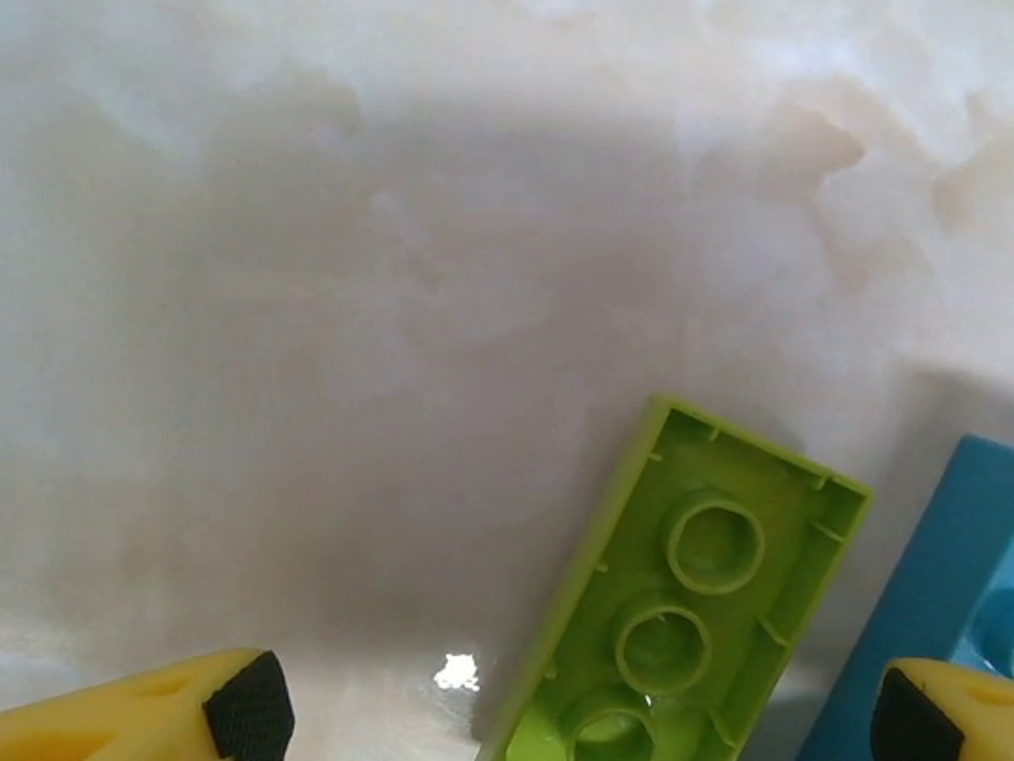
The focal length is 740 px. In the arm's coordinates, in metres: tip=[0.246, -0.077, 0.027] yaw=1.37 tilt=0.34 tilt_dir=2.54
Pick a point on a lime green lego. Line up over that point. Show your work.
Lime green lego: pixel (670, 651)
Spot straight below the gripper: (568, 652)
Offset right in the picture ≈ 0.014 m
Offset up in the picture ≈ 0.000 m
Picture right, in the arm's axes = (cos(yaw), sin(yaw)) = (cos(1.37), sin(1.37)) = (0.199, 0.980)
Picture up, in the arm's axes = (-sin(yaw), cos(yaw)) = (-0.980, 0.199)
Move = offset right · picture right + offset up · picture up = 0.014 · (0.199, 0.980) + 0.000 · (-0.980, 0.199) = (0.003, 0.014) m
Target = tip + move = (0.246, -0.077) + (0.003, 0.014) = (0.249, -0.063) m
Distance to move = √(0.003² + 0.014²) = 0.014 m
Lined up before moving (within 0.02 m)? 0.014 < 0.02, so yes
